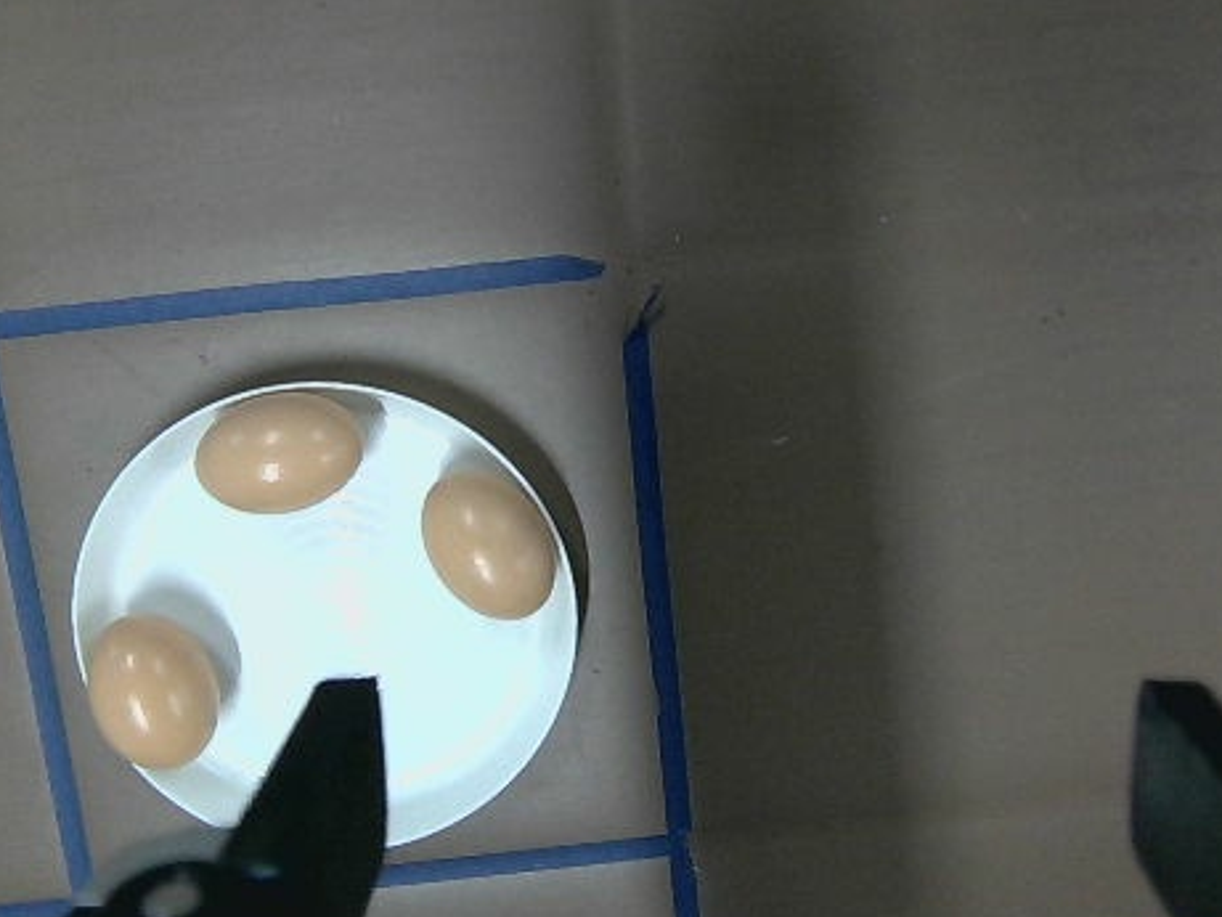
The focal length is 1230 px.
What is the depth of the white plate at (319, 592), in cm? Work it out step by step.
Actual size ≈ 18.3 cm
Opposite edges: (74, 582), (575, 636)
Apparent size = sqrt((575 - 74)^2 + (636 - 582)^2) = 504 px
Distance = focal length * actual size / apparent size = 1230 * 18.3 / 504 = 44.7 cm
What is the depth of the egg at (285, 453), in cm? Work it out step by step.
Actual size ≈ 5.7 cm
Opposite edges: (197, 453), (361, 453)
Apparent size = 361 - 197 = 164 px
Distance = focal length * actual size / apparent size = 1230 * 5.7 / 164 = 42.8 cm
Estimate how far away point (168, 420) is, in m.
0.45
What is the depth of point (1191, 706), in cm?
13.0
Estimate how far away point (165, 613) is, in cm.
45.7
